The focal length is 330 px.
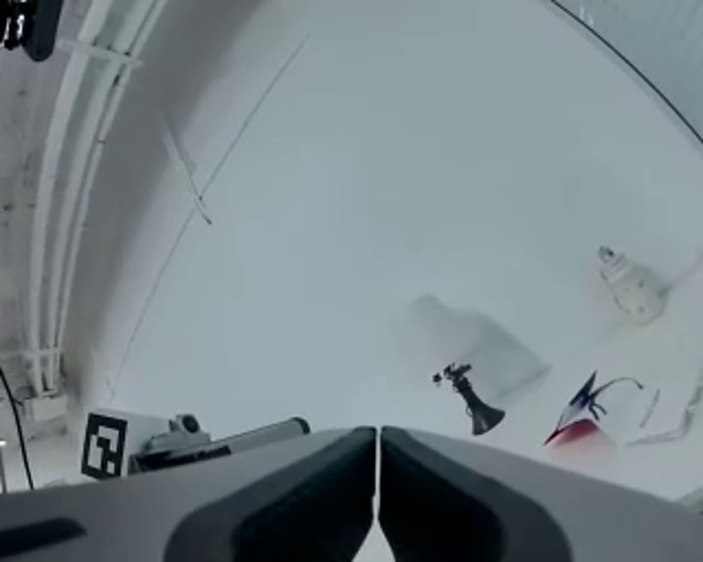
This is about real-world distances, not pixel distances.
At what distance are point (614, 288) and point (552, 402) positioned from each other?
0.292m

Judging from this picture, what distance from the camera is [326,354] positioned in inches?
48.05

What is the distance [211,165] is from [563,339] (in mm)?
1573

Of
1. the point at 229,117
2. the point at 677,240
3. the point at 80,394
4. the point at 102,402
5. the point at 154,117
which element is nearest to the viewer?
the point at 677,240

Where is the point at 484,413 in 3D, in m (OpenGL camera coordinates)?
(0.325, -0.332, -0.758)

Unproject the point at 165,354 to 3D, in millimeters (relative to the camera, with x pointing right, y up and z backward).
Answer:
(-1184, -471, -1979)

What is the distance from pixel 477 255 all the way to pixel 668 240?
1.582 ft

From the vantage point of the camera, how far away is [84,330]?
9.760 feet

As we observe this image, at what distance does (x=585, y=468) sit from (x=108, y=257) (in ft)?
9.816

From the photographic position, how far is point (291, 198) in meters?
1.220

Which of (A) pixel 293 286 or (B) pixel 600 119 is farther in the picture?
(A) pixel 293 286

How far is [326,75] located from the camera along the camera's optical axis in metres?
1.065

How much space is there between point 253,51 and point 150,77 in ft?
3.255

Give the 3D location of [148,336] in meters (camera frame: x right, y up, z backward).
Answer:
(-1.383, -0.385, -2.092)

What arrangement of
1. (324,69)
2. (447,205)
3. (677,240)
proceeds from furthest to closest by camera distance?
(324,69) > (447,205) > (677,240)

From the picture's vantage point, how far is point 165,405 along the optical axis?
212.0 centimetres

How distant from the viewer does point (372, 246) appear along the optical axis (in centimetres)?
105.0

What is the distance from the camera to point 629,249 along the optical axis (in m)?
0.636

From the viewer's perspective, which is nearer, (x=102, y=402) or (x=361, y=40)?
(x=361, y=40)

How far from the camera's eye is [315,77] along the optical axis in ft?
3.580

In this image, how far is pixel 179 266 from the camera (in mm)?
1737

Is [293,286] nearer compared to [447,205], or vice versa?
[447,205]

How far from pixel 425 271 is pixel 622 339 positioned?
21.55 inches
